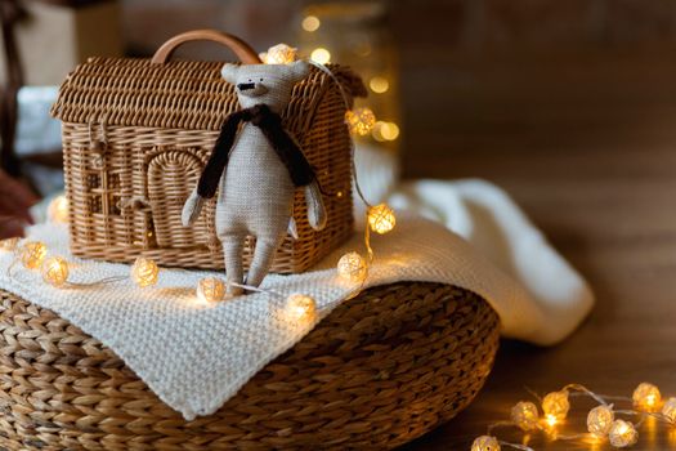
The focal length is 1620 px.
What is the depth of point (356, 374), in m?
1.577
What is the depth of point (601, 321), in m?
2.053
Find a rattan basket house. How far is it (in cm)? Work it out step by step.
Pixel: (173, 148)
Edges: (65, 153), (350, 156)
Span in pixels = √((350 - 65)² + (156 - 153)²) = 285 px
Physical span ≈ 29.9 cm
Depth = focal length · physical span / span in pixels = 1620 · 29.9 / 285 = 170.0 cm
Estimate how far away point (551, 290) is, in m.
2.077
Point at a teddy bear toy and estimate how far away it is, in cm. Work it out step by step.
Pixel: (256, 172)
Edges: (241, 293), (267, 66)
Span in pixels = √((267 - 241)² + (293 - 66)²) = 228 px
Physical span ≈ 22.6 cm
Depth = focal length · physical span / span in pixels = 1620 · 22.6 / 228 = 160.6 cm
